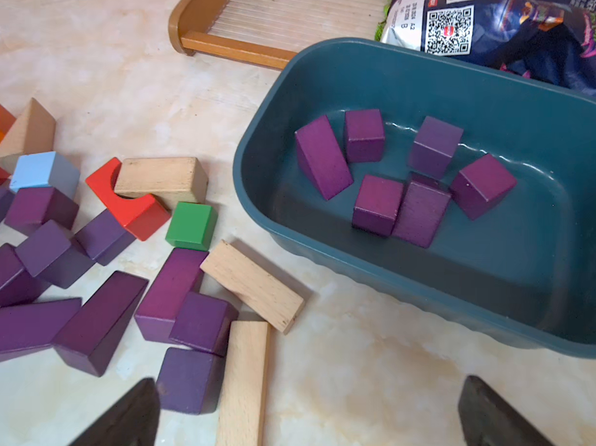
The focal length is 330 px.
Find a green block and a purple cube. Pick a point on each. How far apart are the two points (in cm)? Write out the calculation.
Green block: pixel (192, 224), depth: about 24.7 cm
Purple cube: pixel (483, 182), depth: about 23.2 cm
Difference across the image: about 21.4 cm
Depth difference = 24.7 - 23.2 = 1.5 cm
Distance = sqrt(difference across the image^2 + depth difference^2) = sqrt(21.4^2 + 1.5^2) = 21.5 cm
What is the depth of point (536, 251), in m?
0.237
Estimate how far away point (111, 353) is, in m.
0.219
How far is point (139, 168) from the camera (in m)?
0.254
